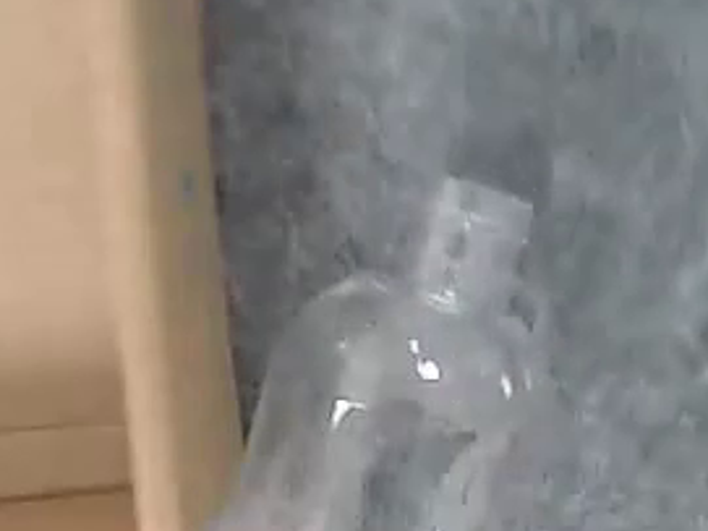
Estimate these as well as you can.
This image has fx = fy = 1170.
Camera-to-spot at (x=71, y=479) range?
21 cm

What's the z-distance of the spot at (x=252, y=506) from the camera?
20 cm

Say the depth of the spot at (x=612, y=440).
20 cm

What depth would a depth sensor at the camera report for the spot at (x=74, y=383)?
21 cm

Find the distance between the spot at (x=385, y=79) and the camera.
20 cm

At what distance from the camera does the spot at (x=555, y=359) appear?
20 cm

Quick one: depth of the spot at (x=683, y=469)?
20 cm

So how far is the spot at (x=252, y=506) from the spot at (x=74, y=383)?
4 cm

